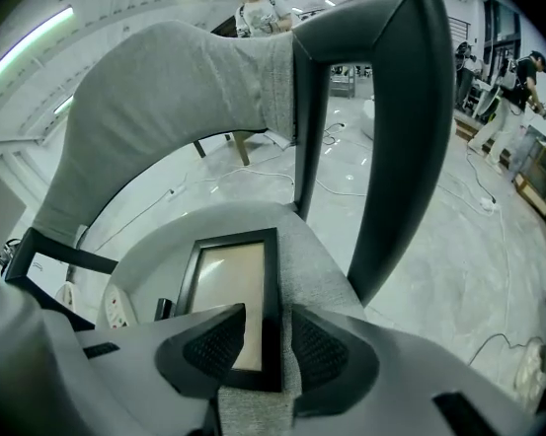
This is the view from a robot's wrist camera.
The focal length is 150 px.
- Relative to the surface at (x=295, y=245), how far back does the surface at (x=235, y=177) sit, in millimetres?
- 960 mm
- Farther one, the surface at (x=174, y=148) or the surface at (x=169, y=183)?
- the surface at (x=169, y=183)
- What's the 3D distance the surface at (x=174, y=287) to the surface at (x=342, y=274), in millimetres?
- 200 mm
- In terms of distance to the camera, which is greater: the surface at (x=184, y=162) or the surface at (x=174, y=287)?
- the surface at (x=184, y=162)
